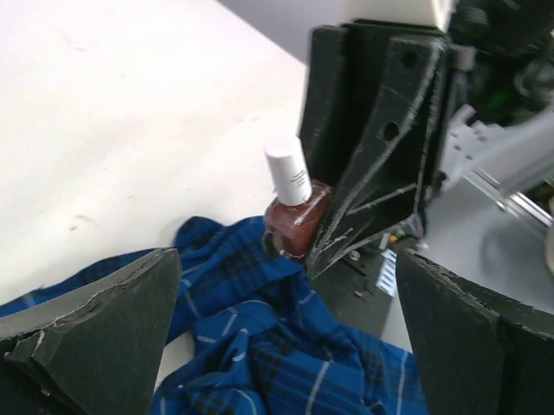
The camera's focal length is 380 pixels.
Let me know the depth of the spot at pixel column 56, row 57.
Close to 51.1 centimeters.
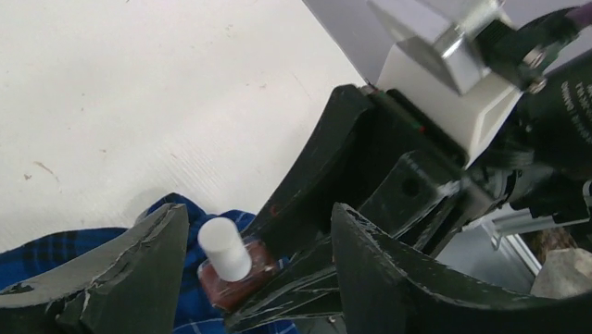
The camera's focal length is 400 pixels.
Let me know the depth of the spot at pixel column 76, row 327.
Close to 5.9 centimeters.
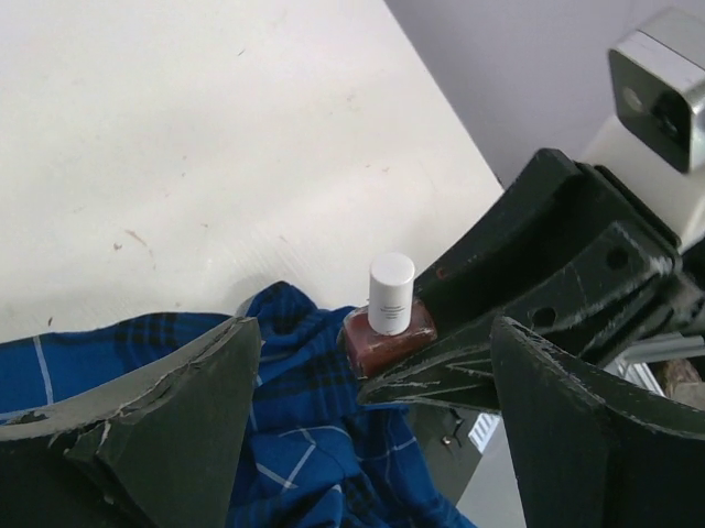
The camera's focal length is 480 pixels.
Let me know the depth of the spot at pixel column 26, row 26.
Close to 37.3 centimeters.
